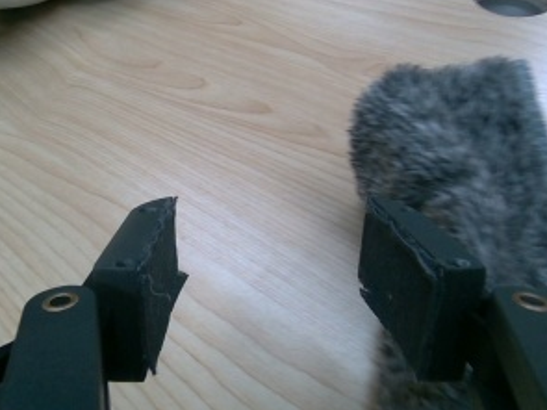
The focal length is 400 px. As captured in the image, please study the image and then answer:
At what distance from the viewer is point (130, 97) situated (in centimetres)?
25.4

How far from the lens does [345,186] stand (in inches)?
8.04

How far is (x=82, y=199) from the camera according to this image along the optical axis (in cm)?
21.3

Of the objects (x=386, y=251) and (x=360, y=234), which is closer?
(x=386, y=251)

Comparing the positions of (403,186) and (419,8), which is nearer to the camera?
(403,186)

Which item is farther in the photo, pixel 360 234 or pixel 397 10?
pixel 397 10

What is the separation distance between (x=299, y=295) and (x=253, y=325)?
24mm

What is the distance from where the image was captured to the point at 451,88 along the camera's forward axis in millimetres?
142

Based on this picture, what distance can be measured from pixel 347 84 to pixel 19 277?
208mm

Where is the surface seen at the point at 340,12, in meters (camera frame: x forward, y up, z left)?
(0.282, 0.133, -0.045)

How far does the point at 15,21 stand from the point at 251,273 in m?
0.310

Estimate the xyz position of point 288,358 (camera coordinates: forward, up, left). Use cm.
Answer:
(16.2, -6.2, -0.6)

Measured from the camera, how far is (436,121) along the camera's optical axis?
128mm

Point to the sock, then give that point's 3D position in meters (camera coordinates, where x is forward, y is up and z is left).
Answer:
(473,167), at (0.115, 0.010, -0.054)

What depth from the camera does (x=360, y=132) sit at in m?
0.148

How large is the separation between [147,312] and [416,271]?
51mm

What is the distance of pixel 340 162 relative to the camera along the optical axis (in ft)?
0.697

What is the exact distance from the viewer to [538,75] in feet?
0.768
